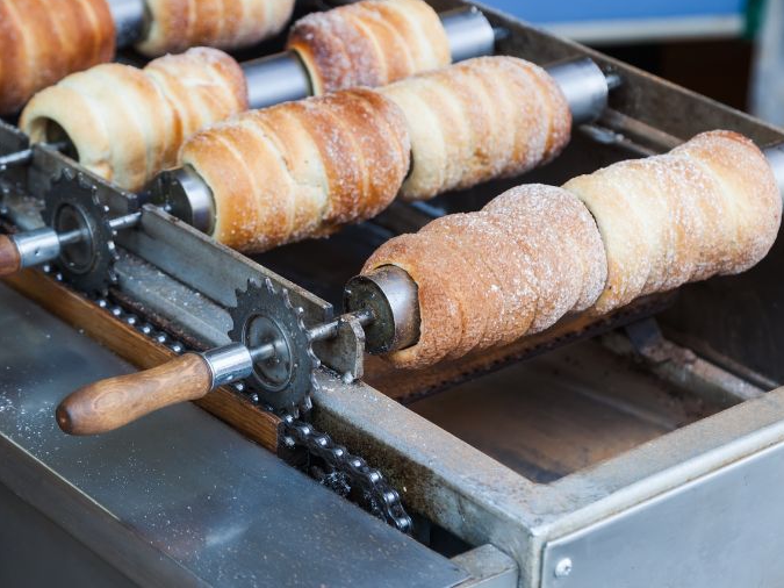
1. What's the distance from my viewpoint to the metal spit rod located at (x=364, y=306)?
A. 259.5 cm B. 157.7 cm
B
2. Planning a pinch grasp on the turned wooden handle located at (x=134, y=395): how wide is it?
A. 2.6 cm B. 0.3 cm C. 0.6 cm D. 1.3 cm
A
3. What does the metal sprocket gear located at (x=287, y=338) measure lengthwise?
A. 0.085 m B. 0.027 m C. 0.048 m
A
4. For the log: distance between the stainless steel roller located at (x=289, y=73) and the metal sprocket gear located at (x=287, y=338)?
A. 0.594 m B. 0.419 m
B
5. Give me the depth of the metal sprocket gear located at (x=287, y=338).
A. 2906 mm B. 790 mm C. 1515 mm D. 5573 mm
C
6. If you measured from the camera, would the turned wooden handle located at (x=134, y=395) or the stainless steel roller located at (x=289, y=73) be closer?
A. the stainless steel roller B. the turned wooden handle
B
